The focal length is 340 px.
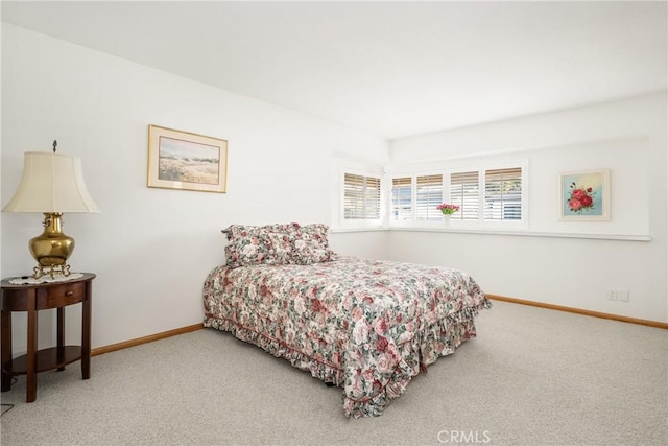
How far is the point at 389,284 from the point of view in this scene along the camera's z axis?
2.35m

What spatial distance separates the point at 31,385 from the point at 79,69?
2260mm

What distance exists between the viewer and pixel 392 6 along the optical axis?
2137 mm

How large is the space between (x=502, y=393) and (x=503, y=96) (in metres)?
2.95

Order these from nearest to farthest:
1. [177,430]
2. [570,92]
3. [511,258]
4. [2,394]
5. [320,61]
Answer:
[177,430] → [2,394] → [320,61] → [570,92] → [511,258]

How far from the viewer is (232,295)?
303 cm

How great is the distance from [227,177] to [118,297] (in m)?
1.48

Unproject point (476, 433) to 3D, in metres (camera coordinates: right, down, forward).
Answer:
(0.73, 1.08, 1.74)

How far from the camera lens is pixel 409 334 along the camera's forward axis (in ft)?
7.16

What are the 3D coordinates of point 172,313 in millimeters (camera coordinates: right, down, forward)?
(-1516, 854, 3188)

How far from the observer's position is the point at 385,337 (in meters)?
2.00

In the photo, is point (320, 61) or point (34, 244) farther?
point (320, 61)

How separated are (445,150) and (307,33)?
3225mm

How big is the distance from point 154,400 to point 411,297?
1.72 m

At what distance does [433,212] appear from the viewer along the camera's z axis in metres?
5.43

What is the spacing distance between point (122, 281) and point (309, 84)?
2482 mm

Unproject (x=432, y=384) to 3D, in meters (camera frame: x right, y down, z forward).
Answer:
(0.66, 1.08, 2.25)

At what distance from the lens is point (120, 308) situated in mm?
2861

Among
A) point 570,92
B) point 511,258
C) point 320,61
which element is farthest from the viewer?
point 511,258

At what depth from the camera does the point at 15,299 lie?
2.01 meters

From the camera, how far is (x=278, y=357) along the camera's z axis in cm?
264

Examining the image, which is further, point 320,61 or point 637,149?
point 637,149
